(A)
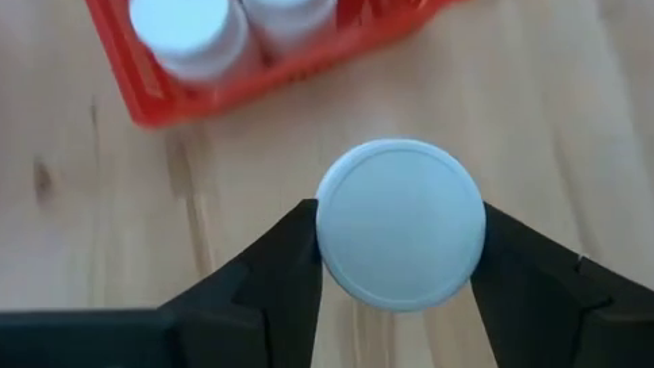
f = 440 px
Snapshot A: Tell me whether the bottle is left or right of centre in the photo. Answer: left
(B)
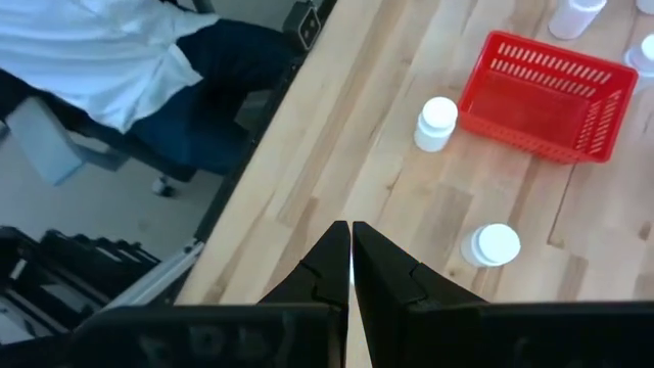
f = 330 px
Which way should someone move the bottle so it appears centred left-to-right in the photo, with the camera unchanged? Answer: left
